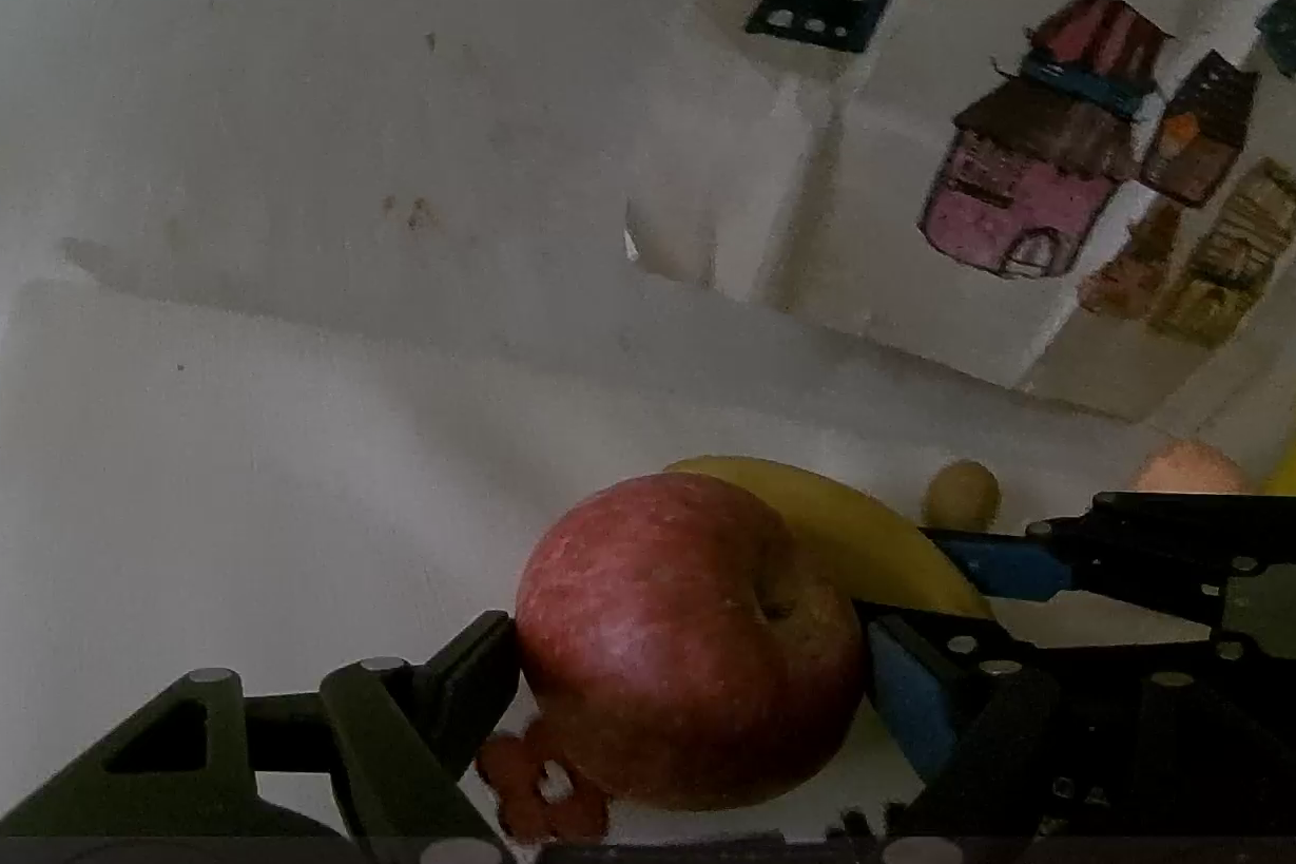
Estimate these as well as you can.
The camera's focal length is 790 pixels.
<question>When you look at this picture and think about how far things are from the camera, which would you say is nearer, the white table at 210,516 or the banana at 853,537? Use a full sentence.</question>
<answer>Checking the white table at 210,516 against the banana at 853,537, the one with less depth is the white table.</answer>
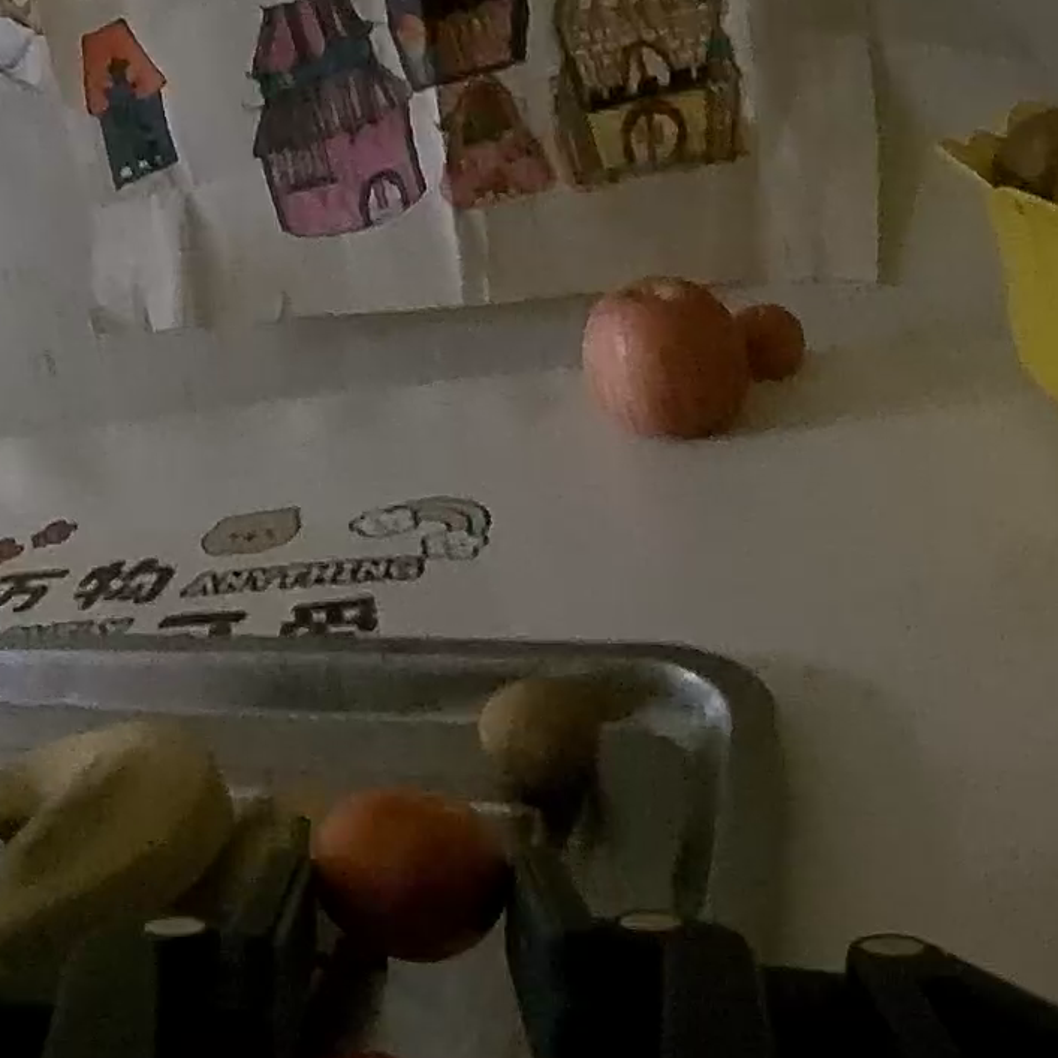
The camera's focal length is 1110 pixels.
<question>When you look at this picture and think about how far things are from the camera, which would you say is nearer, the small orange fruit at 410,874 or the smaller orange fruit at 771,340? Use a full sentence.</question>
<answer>Checking the small orange fruit at 410,874 against the smaller orange fruit at 771,340, the one with less depth is the small orange fruit.</answer>
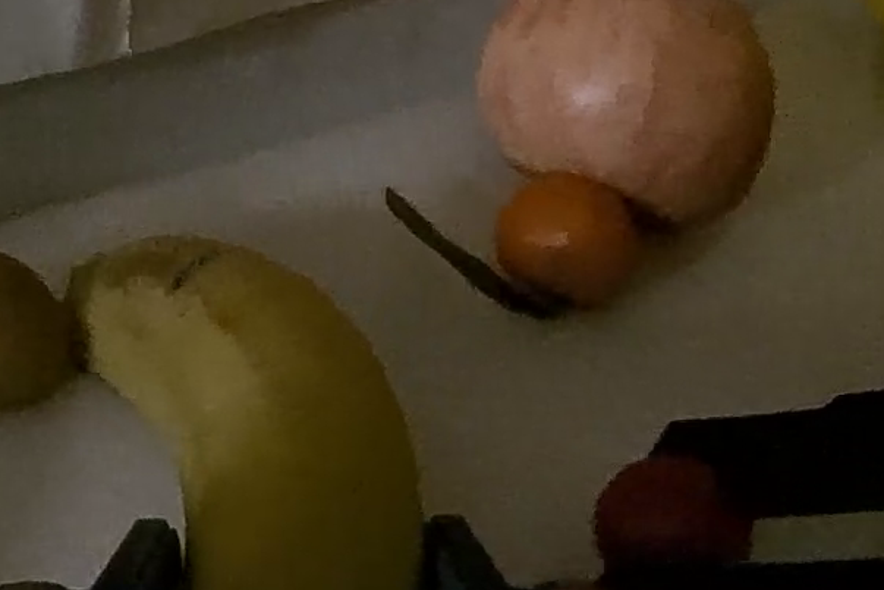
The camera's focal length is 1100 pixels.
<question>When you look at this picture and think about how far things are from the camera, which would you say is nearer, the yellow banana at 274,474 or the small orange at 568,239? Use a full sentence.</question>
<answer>Checking the yellow banana at 274,474 against the small orange at 568,239, the one with less depth is the yellow banana.</answer>
